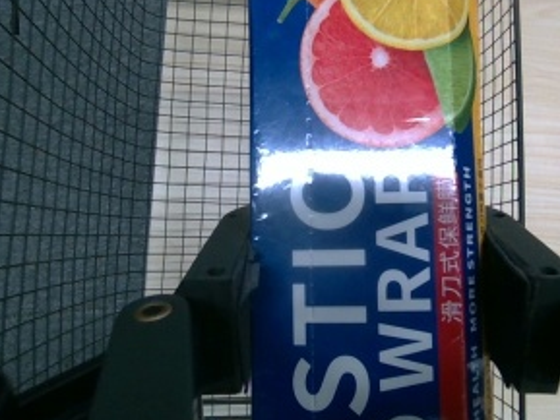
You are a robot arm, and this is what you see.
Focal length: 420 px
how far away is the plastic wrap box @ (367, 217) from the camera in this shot 7.0 cm
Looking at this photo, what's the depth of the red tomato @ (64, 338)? I don't see a red tomato.
